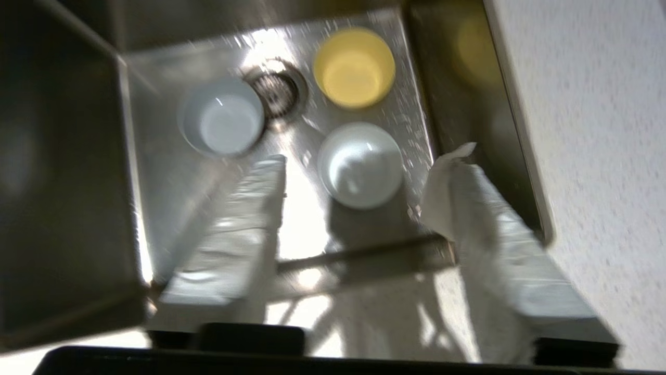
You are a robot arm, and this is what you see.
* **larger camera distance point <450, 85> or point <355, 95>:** Point <355, 95>
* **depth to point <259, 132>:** 53.0 cm
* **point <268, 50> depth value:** 55.2 cm
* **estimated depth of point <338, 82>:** 53.9 cm
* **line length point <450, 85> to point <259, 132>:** 29.1 cm
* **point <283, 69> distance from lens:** 54.7 cm
